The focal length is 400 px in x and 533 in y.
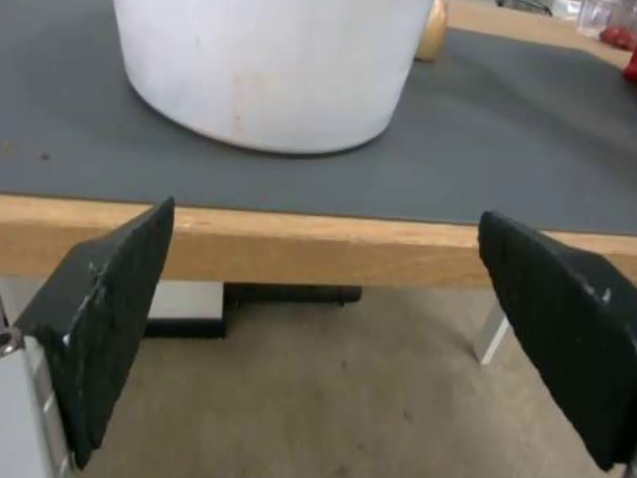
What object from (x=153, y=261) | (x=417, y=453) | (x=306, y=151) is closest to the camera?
(x=153, y=261)

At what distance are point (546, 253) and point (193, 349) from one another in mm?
1099

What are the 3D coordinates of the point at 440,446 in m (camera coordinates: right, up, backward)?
(0.315, -0.406, -1.063)

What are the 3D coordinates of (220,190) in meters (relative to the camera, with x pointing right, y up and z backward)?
(-0.052, 0.019, -0.205)

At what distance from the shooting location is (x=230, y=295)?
1218 mm

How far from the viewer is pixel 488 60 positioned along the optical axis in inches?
19.46

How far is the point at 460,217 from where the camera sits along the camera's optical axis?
23.6 centimetres

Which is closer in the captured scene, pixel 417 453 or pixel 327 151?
pixel 327 151

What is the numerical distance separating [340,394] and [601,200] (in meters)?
0.889

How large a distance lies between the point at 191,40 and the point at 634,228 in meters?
0.294

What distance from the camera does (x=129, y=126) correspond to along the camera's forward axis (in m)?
0.226

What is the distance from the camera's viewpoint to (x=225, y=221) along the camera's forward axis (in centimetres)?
19.4

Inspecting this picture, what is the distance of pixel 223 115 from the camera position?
0.217m

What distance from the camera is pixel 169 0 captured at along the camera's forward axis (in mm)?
190

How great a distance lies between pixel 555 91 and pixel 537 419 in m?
0.964

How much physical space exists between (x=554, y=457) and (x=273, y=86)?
1.234 m

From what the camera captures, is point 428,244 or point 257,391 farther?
point 257,391

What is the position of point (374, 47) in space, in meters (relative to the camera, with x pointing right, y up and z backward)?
(0.030, 0.077, -0.213)

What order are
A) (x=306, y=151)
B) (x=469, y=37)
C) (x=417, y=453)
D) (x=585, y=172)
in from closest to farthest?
(x=306, y=151), (x=585, y=172), (x=469, y=37), (x=417, y=453)

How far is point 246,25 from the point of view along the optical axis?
18.7 centimetres

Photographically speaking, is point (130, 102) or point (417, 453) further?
point (417, 453)

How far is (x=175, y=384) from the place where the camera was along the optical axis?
1.016 m

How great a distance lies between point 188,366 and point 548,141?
95.6cm
